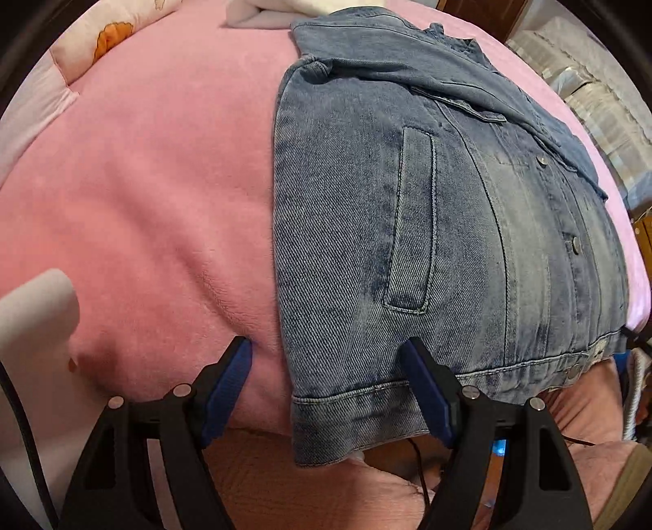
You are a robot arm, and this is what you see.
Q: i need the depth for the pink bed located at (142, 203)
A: The pink bed located at (142, 203) sits about 11.6 cm away.
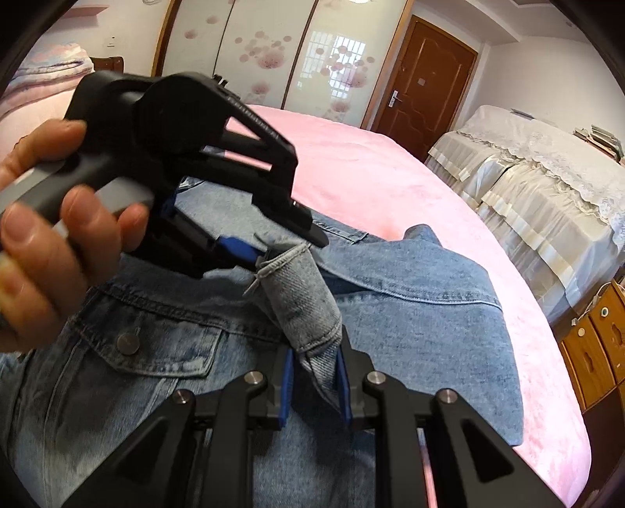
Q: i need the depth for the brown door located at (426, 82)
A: The brown door located at (426, 82) sits about 183.7 cm away.
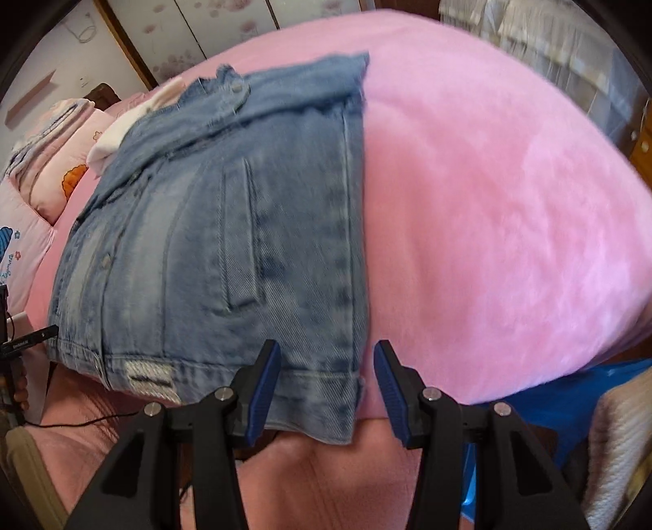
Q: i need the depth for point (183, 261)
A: Point (183, 261) sits about 15.0 cm away.
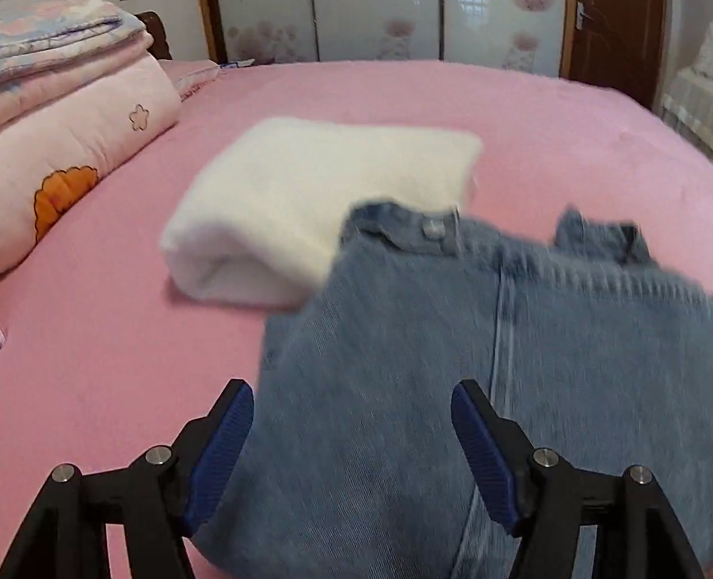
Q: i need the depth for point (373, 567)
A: Point (373, 567) sits about 13.6 cm away.
